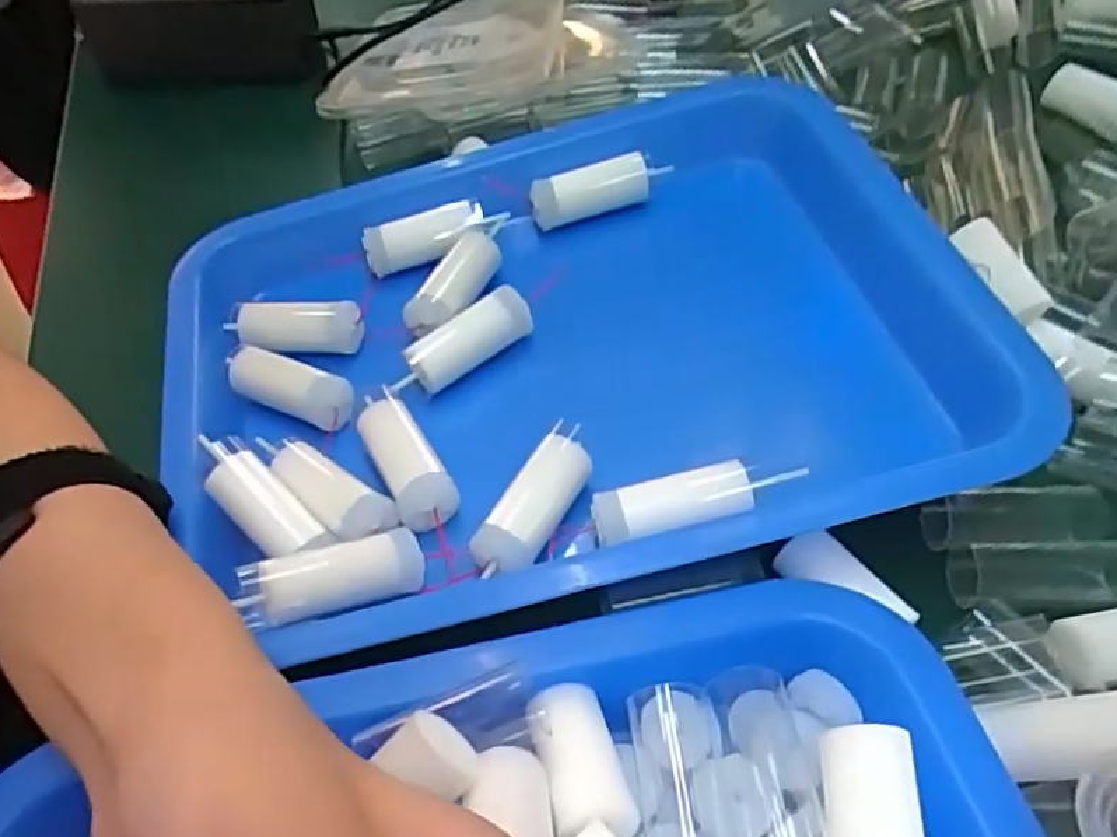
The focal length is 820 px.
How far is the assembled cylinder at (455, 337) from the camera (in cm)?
31.2
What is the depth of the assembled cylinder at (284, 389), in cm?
31.6
